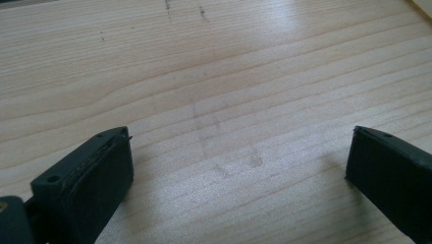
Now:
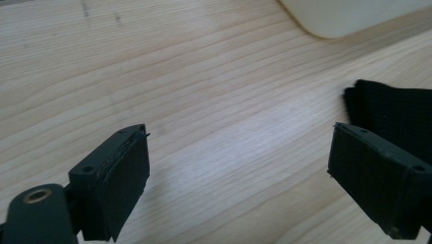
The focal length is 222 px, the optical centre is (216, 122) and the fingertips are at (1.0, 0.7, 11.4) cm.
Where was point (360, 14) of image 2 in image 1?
out of view
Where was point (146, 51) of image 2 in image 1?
[235, 52]
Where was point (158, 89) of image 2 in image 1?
[251, 103]
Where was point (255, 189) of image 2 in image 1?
out of view
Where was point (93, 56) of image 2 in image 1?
[173, 54]
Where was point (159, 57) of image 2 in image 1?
[252, 61]
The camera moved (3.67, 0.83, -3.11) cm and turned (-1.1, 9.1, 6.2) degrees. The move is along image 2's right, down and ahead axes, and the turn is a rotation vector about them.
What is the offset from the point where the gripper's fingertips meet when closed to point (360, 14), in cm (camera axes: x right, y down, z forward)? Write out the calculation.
Match in image 1: out of view, so can't triangulate
Estimated depth ~ 15.7 cm
Right of the camera = (x - centre x) * depth / focal length = (360 - 216) * 15.7 / 222 = 10.2 cm
Down from the camera = (y - centre y) * depth / focal length = (14 - 122) * 15.7 / 222 = -7.6 cm
Offset = (right, down, depth) - fingertips = (10.2, -7.6, 15.7) - (1.0, 0.7, 11.4) = (9.2, -8.3, 4.3) cm
If I closed now, would that point be between the fingertips? no
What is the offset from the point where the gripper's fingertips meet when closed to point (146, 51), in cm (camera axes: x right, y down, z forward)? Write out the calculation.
Match in image 1: (235, 52)
Lens distortion: small
With the camera's turn undone = (235, 52) rotated by (1.1, -9.1, -6.2) degrees = (192, 47)
Parallax in x = 192 - 146 = 46 px
Pixels from centre = 192 - 216 = -24 px
Depth = (focal length * move right - pixels from centre * move ahead) / parallax = (222 * 3.67 - (-24) * (-3.11)) / 46 = (814.74 - 74.64) / 46 = 740.1 / 46 = 16.1 cm
Right of the camera = (x - centre x) * depth / focal length = (146 - 216) * 16.1 / 222 = -5.1 cm
Down from the camera = (y - centre y) * depth / focal length = (51 - 122) * 16.1 / 222 = -5.1 cm
Offset = (right, down, depth) - fingertips = (-5.1, -5.1, 16.1) - (1.0, 0.7, 11.4) = (-6.1, -5.8, 4.7) cm
If I closed now, would that point be between the fingertips? no
